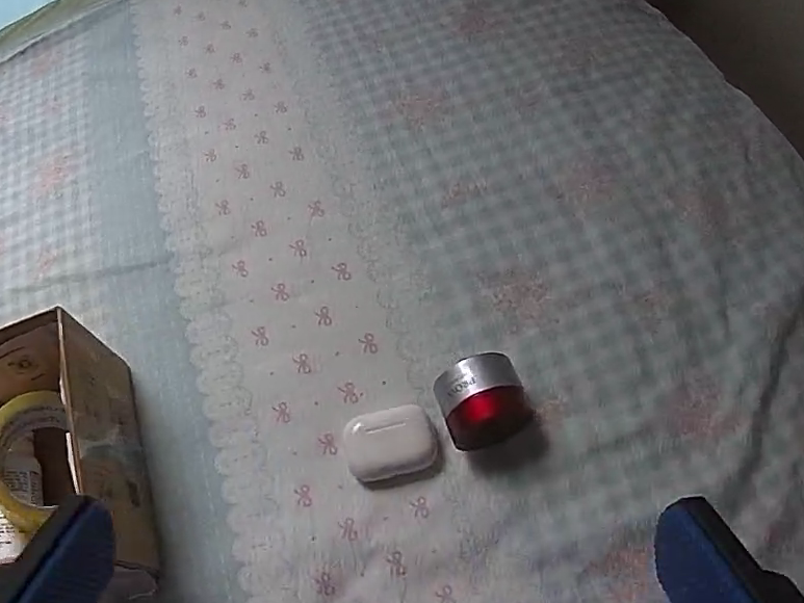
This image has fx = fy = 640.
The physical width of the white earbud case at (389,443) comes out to 2.4 inches.
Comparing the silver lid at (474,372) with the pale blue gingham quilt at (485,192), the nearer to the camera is the silver lid.
